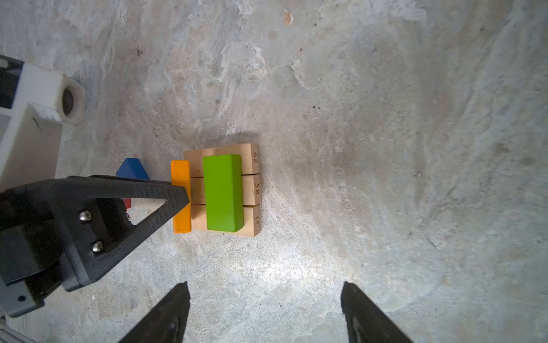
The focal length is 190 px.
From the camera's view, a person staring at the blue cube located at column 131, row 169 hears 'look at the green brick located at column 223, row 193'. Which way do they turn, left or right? Right
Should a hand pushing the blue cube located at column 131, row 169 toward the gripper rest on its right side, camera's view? No
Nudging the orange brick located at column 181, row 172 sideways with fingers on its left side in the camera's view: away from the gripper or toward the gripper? Toward the gripper
